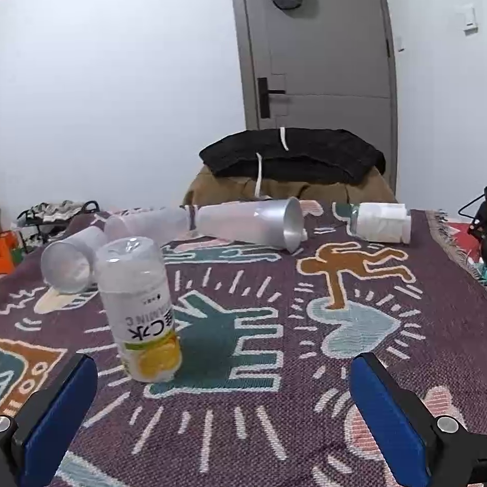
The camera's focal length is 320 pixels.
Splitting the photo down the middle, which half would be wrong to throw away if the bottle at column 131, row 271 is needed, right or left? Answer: left
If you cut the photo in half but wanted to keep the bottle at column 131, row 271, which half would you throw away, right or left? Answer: right
